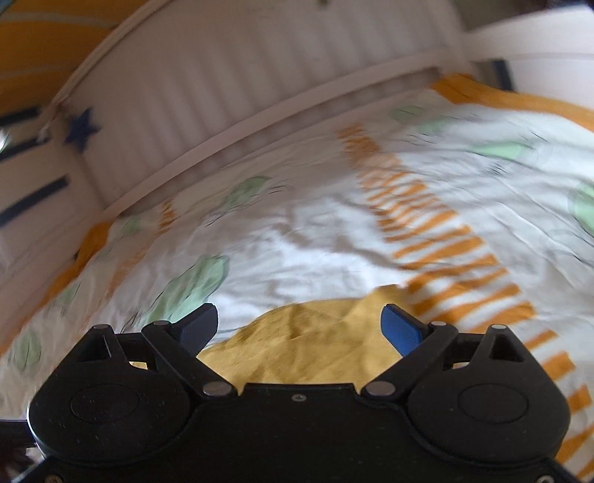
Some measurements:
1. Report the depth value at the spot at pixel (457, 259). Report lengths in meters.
The camera is 0.240 m from the spot at pixel (457, 259).
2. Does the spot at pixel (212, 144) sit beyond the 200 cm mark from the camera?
no
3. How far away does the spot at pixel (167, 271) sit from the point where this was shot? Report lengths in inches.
24.7 in from the camera.
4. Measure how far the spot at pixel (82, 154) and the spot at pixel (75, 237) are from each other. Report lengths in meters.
About 0.476 m, straight-line.
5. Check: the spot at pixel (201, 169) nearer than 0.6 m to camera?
no
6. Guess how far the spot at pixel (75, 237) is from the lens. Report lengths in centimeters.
Its depth is about 102.4 cm.
